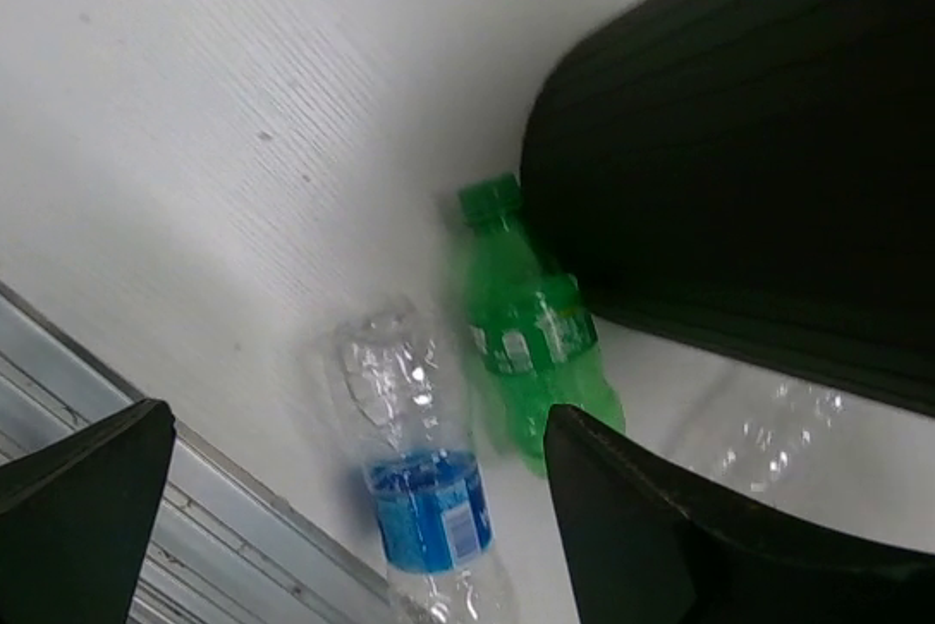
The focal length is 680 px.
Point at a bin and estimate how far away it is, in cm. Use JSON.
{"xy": [770, 146], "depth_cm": 20.5}
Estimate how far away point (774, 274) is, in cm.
21.8
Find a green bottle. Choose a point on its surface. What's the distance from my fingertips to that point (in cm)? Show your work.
Where the fingertips would meet: pixel (354, 417), depth: about 14.9 cm
Green bottle: pixel (530, 336), depth: about 32.2 cm
Forward = object depth - fingertip depth = 32.2 - 14.9 = 17.3 cm
Right of the fingertips: about 7.7 cm
Down from the fingertips: about -1.9 cm
Total distance = sqrt(forward^2 + right^2 + down^2) = sqrt(17.3^2 + 7.7^2 + (-1.9)^2) = 19.0 cm
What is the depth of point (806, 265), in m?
0.205
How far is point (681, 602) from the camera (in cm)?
8.1
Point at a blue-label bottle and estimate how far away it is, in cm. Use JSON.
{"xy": [427, 516], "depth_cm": 31.8}
